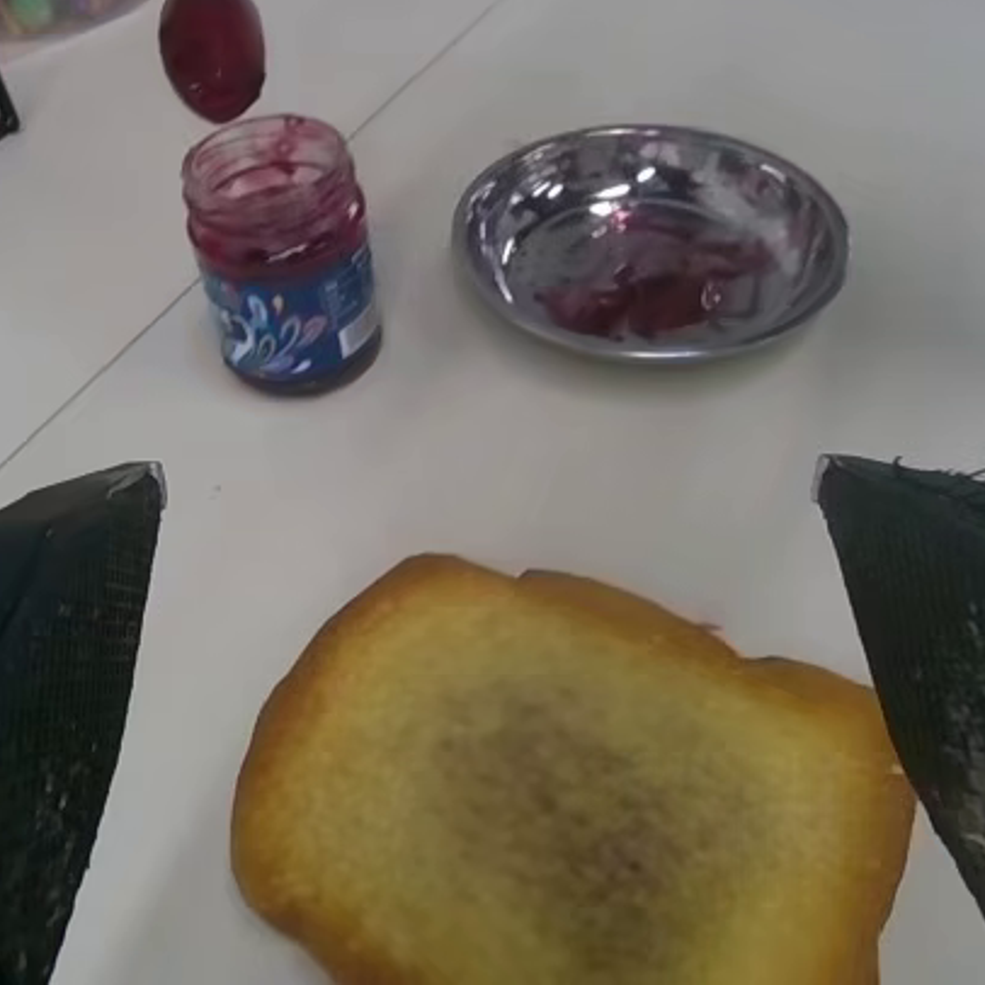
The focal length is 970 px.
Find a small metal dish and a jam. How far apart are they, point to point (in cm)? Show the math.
Small metal dish: at (634, 243), depth ~ 37.0 cm
Jam: at (277, 207), depth ~ 28.0 cm
Difference across the image ~ 12.5 cm
Depth difference = 37.0 - 28.0 = 9.0 cm
Straight-line distance = sqrt(difference across the image**2 + depth difference**2) = sqrt(12.5**2 + 9.0**2) = 15.4 cm
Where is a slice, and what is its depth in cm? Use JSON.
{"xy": [530, 779], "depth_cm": 21.5}
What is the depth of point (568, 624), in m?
0.24
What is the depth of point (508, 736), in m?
0.22
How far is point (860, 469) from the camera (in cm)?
9.6
